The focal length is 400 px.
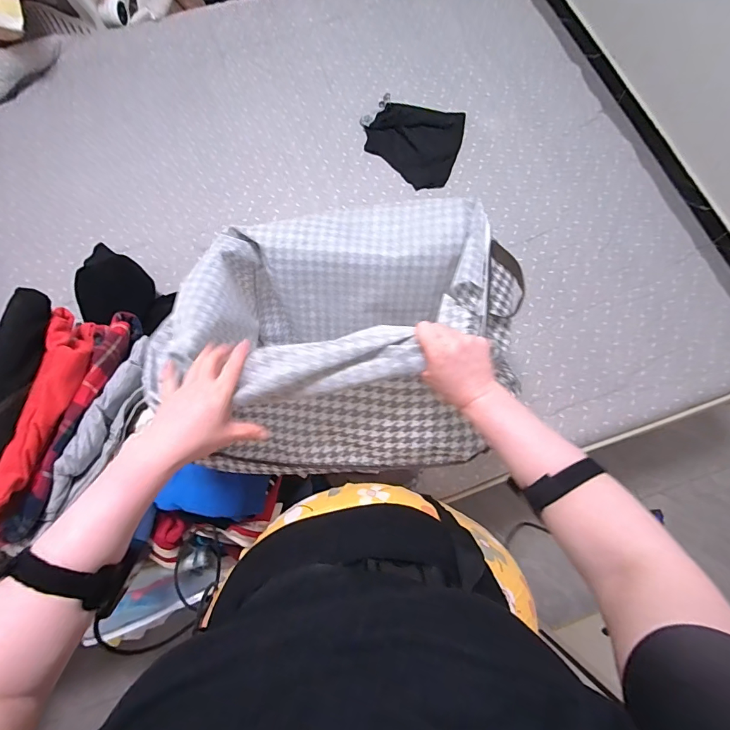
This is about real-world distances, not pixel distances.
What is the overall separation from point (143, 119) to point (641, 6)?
6.974ft

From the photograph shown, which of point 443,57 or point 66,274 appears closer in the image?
point 66,274

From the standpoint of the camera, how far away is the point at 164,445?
0.40 meters

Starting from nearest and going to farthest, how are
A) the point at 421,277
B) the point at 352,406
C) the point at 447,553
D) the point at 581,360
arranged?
the point at 447,553, the point at 352,406, the point at 421,277, the point at 581,360

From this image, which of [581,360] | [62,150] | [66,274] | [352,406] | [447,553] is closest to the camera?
[447,553]

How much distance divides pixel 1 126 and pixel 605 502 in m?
1.88

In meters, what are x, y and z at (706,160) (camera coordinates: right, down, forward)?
(1.489, -0.890, 1.733)

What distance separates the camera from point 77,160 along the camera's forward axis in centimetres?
129.5

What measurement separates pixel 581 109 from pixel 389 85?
60.4cm

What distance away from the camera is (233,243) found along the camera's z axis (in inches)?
28.08

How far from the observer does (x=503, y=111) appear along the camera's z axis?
1239 millimetres

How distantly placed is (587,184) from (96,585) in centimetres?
139.1

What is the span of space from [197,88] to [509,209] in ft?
3.60

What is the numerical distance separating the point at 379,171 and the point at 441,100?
325mm

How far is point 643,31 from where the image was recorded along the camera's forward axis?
1.76 metres

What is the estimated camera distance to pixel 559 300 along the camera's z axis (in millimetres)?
1086

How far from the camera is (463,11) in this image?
4.484 ft

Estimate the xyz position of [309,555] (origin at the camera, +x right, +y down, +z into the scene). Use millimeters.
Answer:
(-52, 176, 367)

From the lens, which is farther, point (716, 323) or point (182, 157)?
point (182, 157)

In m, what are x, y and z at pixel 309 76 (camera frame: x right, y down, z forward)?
(-0.184, -0.961, 1.322)

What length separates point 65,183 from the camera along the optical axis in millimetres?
1283

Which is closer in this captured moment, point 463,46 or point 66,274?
point 66,274

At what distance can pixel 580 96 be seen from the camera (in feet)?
4.08
